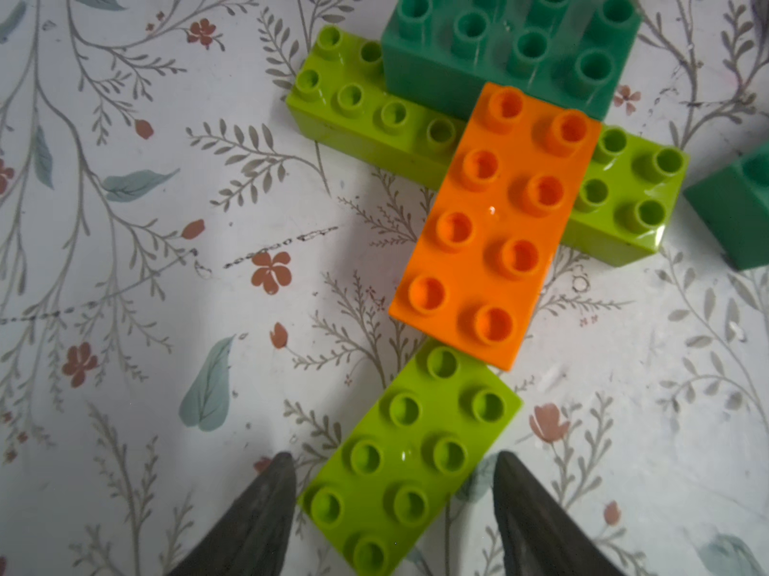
which way to nudge the arm for the orange brick at pixel x=494, y=224, left or right
Tell me briefly.
From what I can see, right.
Sideways, where's the dark green brick at pixel x=510, y=49 compared to the fingertips? No need to be exact. Tell me briefly.
Roughly 3 centimetres to the right.
How far in front of the end effector tip, along its axis, is the dark green brick at pixel x=510, y=49? No need to be exact. Tell me briefly.
It's 5 centimetres.
